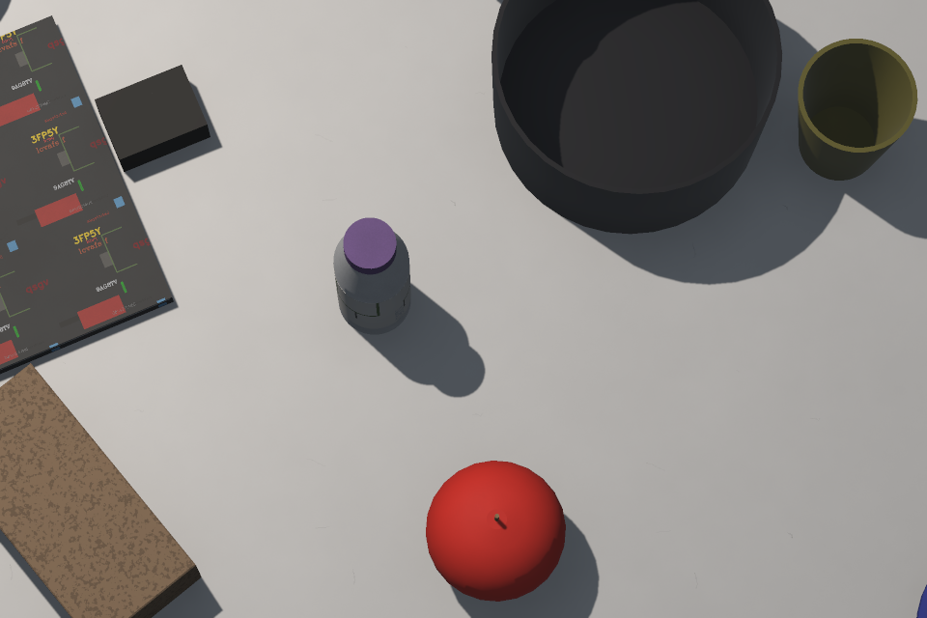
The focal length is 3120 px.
How far back from the lens is the block near (153,118)?
(1) 188 centimetres
(2) 129 centimetres
1
How far back from the lens is the bottle near (372,277)?
(1) 125 centimetres
(2) 177 centimetres
2
How far back from the lens is point (69,61)?
(1) 121 centimetres
(2) 191 centimetres
2
How far back from the lens is the cup near (853,106)?
(1) 82 centimetres
(2) 190 centimetres
(3) 125 centimetres
(4) 290 centimetres
2
How far back from the lens is point (40,62)?
(1) 122 centimetres
(2) 190 centimetres
2
How far back from the lens is point (314,220)?
(1) 97 centimetres
(2) 50 centimetres
(3) 189 centimetres
3
